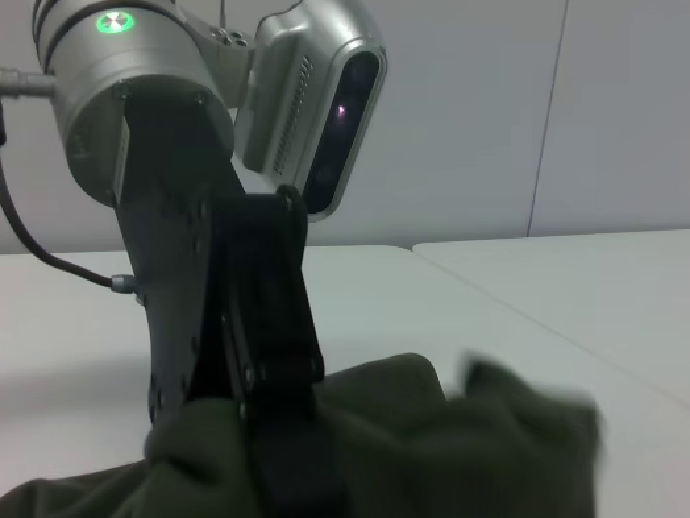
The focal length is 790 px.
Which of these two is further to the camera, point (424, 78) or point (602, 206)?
point (602, 206)

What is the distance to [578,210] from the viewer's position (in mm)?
1004

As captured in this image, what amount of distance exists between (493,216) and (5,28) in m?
0.555

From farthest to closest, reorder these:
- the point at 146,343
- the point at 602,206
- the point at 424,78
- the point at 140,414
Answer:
1. the point at 602,206
2. the point at 424,78
3. the point at 146,343
4. the point at 140,414

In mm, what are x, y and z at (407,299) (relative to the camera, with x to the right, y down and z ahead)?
(56, 36, 705)

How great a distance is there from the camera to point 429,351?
0.591 m

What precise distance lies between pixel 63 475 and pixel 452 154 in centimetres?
61.8

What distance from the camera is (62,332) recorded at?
0.568m

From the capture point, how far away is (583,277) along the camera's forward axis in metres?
0.821

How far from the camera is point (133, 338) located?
0.569 m

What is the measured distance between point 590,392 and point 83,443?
0.329 meters

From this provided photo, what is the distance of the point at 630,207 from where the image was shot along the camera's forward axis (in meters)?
1.034

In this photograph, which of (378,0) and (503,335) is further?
(378,0)

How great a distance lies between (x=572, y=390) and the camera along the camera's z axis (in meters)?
0.542

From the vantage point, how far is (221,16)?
76.1 centimetres

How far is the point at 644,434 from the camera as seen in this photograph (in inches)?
19.16

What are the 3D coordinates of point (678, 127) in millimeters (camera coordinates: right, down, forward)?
(422, -166, 1019)

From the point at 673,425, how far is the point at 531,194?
50.2 cm

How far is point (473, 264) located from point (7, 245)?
0.457 meters

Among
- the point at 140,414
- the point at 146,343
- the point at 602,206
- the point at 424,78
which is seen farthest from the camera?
the point at 602,206

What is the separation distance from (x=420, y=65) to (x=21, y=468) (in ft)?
1.983

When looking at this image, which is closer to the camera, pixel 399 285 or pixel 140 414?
pixel 140 414

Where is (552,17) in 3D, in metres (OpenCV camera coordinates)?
(0.231, -0.269, 0.901)
